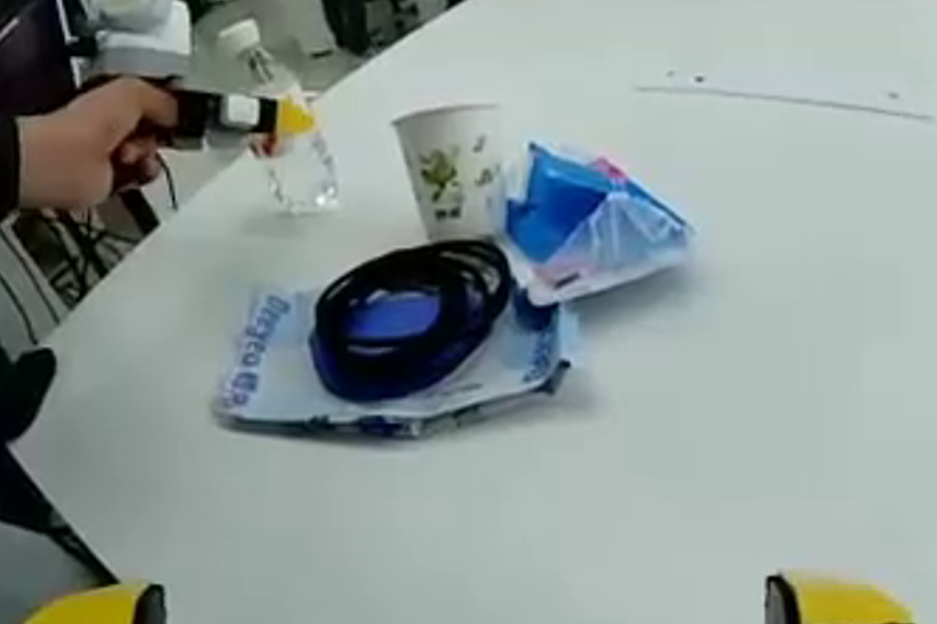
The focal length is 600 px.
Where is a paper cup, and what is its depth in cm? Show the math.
Location: (452, 148)
Opposite edges: (445, 107), (463, 239)
Size in pixels = √((463 − 445)² + (239 − 107)²) = 133 px
Actual size ≈ 7.9 cm
Distance from the camera = focal length × actual size ÷ size in pixels = 600 × 7.9 ÷ 133 = 35.6 cm
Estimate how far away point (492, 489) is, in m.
0.26
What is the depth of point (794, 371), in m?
0.25
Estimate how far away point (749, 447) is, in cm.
23.3
